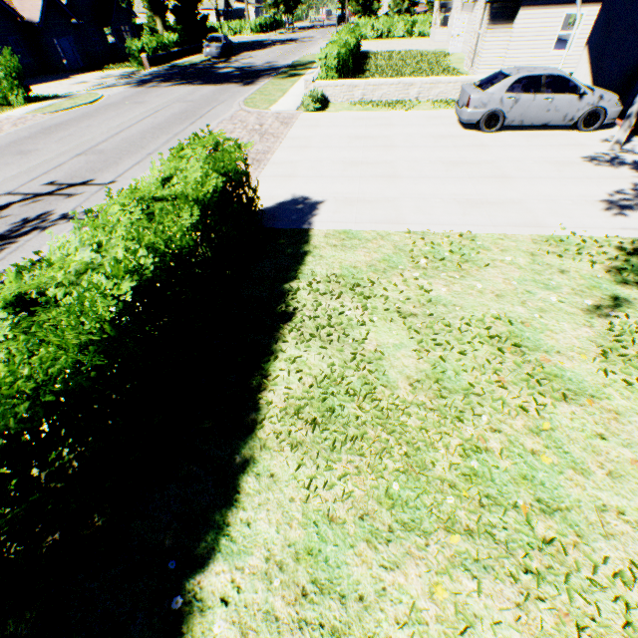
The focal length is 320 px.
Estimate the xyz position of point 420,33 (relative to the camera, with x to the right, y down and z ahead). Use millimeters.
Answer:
(11795, -33294, 37188)

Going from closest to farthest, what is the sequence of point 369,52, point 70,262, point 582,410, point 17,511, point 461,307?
point 17,511
point 70,262
point 582,410
point 461,307
point 369,52

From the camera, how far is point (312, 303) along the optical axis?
16.6 ft

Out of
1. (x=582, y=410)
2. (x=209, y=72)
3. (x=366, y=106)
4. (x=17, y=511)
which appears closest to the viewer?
(x=17, y=511)

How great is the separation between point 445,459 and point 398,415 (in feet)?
2.11

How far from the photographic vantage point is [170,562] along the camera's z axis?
2766mm

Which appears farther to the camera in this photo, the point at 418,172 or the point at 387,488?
the point at 418,172

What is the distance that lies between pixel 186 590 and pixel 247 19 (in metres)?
76.1

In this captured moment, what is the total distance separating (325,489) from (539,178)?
9062mm

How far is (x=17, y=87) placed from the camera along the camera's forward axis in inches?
700

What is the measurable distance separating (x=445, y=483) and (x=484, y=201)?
21.4 feet

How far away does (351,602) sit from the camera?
2.57 meters

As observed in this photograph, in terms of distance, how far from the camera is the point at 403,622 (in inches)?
97.3

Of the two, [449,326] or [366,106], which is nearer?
[449,326]

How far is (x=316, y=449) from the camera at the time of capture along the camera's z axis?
3455mm

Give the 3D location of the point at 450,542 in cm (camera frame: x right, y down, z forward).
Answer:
(116, 198, 282)

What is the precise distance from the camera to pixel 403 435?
3529 mm

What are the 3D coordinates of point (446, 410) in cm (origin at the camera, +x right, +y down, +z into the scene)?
(148, 106, 372)

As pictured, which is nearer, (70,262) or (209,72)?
(70,262)

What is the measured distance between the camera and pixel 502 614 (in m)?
2.48

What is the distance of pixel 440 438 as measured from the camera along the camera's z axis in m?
3.43

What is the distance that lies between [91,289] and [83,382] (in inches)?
30.9

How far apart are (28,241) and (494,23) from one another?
74.6 feet
